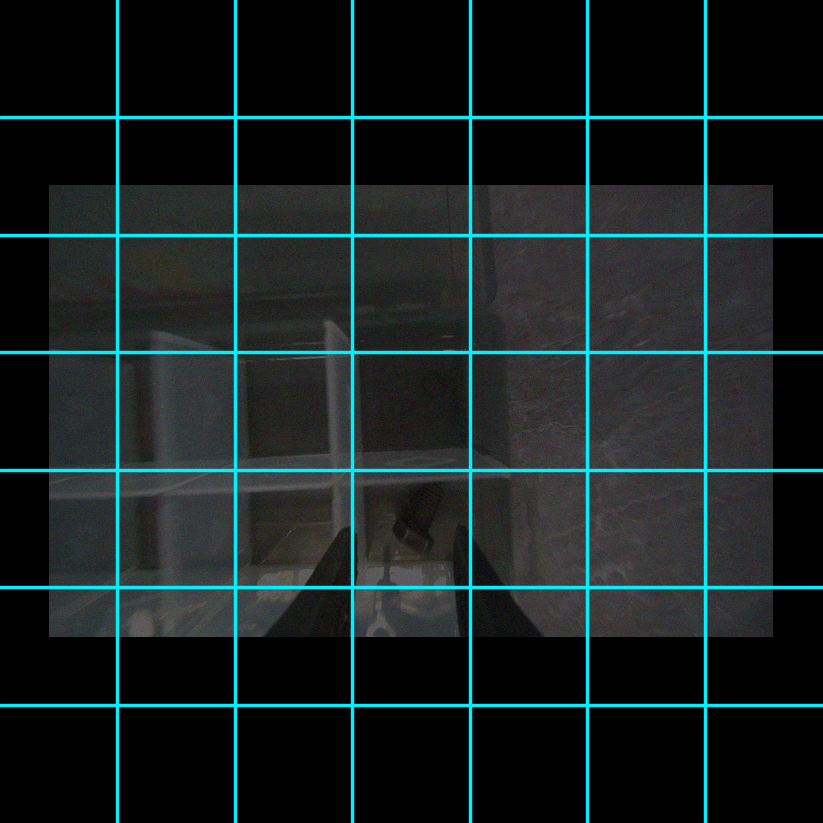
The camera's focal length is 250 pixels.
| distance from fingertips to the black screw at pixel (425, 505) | 0.059 meters. |
